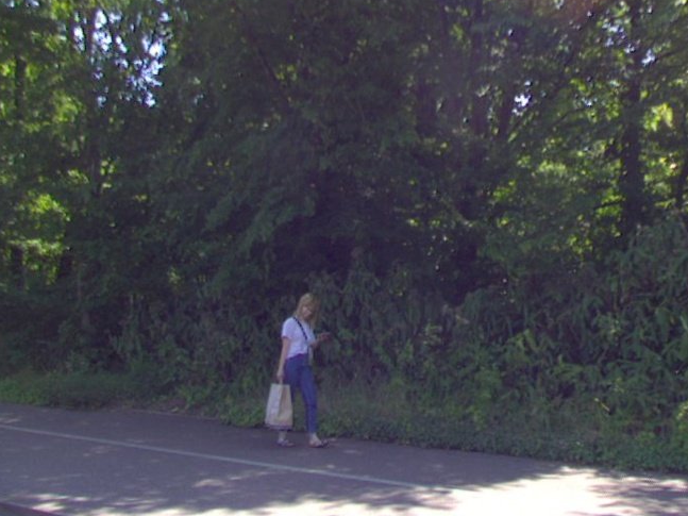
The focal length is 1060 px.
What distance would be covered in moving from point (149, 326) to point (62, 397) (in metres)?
1.83

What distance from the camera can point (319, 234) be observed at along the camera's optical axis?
15.6 m

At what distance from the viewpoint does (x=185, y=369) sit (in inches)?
578

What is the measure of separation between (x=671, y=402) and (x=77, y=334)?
36.1 feet

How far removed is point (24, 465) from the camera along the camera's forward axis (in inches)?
422

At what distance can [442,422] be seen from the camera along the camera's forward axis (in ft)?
37.5

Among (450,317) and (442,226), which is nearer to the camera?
(450,317)

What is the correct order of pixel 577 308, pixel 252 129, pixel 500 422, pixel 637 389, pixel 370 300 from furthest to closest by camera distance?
pixel 252 129 > pixel 370 300 > pixel 577 308 > pixel 500 422 > pixel 637 389

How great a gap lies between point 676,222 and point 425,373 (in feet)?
11.7

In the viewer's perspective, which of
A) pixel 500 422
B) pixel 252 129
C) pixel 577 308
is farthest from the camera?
pixel 252 129

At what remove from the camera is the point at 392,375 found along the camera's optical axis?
42.6ft

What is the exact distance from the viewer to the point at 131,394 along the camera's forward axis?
1520 cm

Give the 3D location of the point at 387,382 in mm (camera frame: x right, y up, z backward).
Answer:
(555, -1508, -13206)

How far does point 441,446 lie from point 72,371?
7.91 metres

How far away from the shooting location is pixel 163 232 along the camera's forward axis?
55.6 ft

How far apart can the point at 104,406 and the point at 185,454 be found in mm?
4203

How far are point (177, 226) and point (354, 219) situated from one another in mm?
4269

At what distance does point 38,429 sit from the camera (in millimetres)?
13670

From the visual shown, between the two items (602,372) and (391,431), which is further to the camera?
(391,431)

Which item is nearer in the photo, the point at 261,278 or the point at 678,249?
the point at 678,249

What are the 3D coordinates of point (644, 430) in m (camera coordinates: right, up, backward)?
(2.86, -1.58, -9.94)

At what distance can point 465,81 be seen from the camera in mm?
14696

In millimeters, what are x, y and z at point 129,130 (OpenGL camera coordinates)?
(-3643, 2103, -18226)
